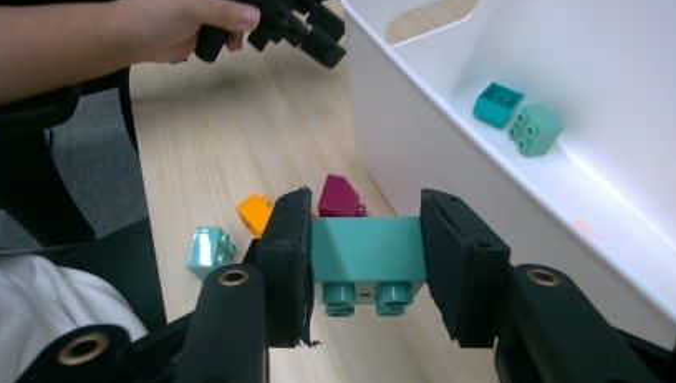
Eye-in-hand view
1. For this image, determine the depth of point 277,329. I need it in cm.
7.5 centimeters.
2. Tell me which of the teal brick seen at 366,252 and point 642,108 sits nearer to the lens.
The teal brick seen at 366,252.
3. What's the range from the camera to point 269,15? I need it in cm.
29.5 centimeters.
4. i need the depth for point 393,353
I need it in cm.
23.5 centimeters.
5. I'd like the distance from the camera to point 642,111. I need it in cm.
25.0 centimeters.
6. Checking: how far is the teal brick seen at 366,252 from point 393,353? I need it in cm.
17.0 centimeters.
